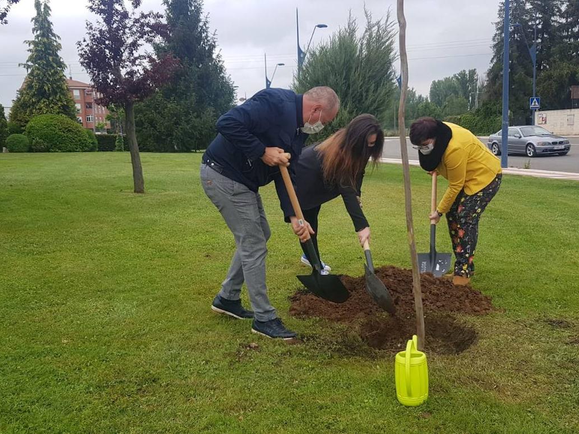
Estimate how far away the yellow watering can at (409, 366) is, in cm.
255.1
